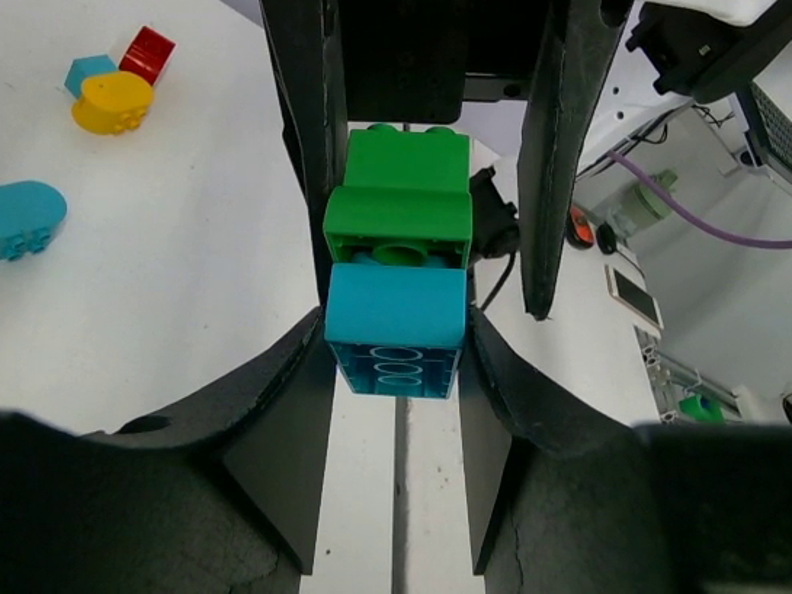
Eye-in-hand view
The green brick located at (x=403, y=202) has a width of 31 millimetres.
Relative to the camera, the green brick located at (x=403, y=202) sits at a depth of 130 millimetres.
